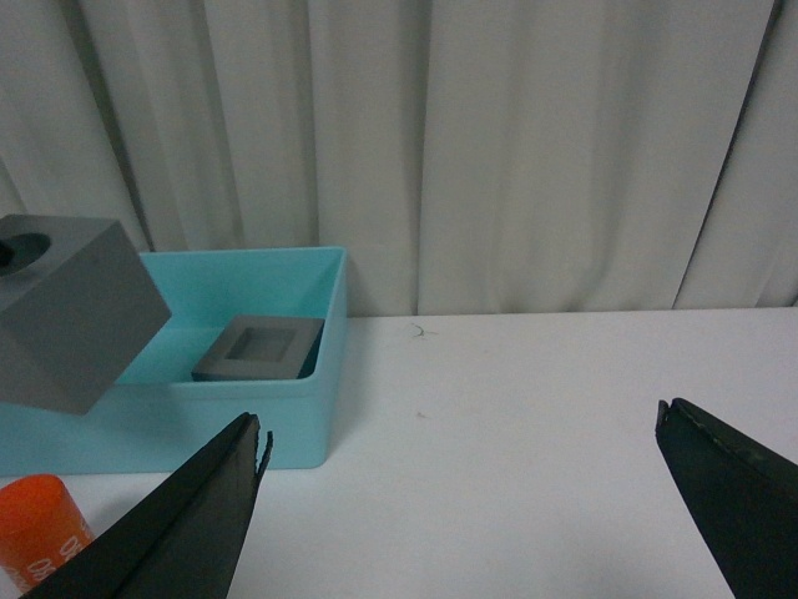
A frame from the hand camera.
1. Image-frame direction for moving the box at (156, 417) into line with the gripper: left or right?
right
2. What lateral direction should the gripper take to retreat from the orange cylinder at (45, 530)?
right
3. vertically in the picture, does the orange cylinder at (45, 530) go down or up to reach the box at (156, 417)?
up
4. Would the gripper's fingertips be past the box at (156, 417) after a 9 centimeters push forward?
no
